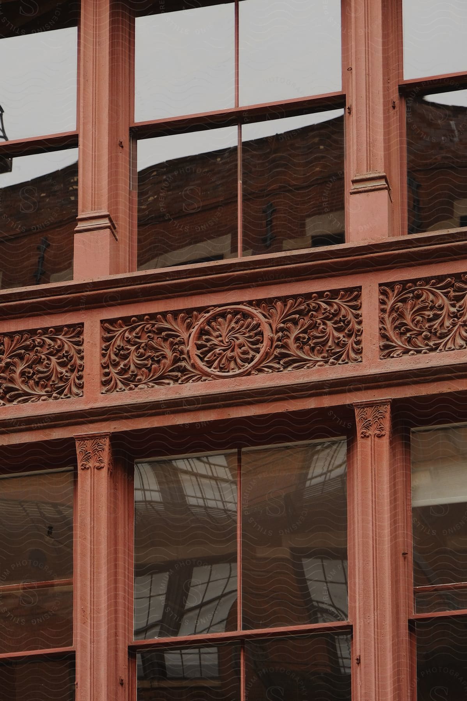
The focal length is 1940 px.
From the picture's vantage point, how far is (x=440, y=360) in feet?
48.7

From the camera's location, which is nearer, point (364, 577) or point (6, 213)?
point (364, 577)

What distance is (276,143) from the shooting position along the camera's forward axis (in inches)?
639

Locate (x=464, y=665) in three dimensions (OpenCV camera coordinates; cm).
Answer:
(166, 227, 1396)

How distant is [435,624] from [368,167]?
12.5ft

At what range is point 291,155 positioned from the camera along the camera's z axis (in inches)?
636

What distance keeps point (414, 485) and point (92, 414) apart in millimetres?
2616

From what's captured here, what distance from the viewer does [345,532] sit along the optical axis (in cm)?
1472

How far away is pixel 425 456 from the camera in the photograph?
48.9 feet

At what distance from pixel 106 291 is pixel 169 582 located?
2488 millimetres

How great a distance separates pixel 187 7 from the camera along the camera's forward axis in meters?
17.0

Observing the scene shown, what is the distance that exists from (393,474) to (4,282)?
3953 mm

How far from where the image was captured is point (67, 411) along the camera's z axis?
1545 cm

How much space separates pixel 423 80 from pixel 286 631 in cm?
477

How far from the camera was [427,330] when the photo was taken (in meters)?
15.0

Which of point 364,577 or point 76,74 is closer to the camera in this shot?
point 364,577

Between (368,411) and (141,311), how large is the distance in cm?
213

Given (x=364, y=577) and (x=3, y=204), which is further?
(x=3, y=204)

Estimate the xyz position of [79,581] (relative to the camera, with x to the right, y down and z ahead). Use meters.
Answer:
(-1.18, 1.77, 14.87)

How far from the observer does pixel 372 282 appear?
1525cm

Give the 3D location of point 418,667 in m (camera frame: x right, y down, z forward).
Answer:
(1.34, 2.30, 14.07)
